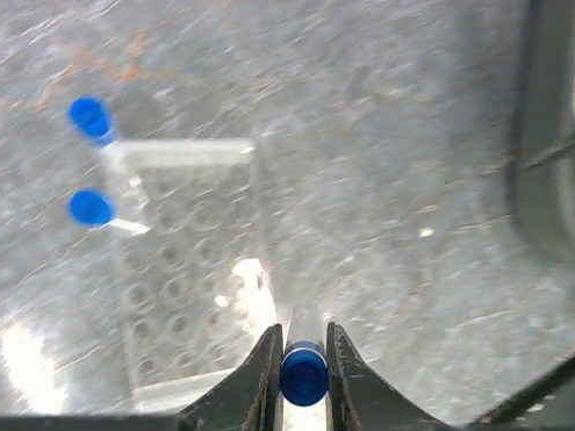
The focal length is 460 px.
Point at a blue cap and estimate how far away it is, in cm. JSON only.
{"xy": [303, 374], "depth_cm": 12.4}
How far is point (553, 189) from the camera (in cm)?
30.5
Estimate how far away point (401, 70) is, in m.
0.320
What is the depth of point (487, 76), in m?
0.353
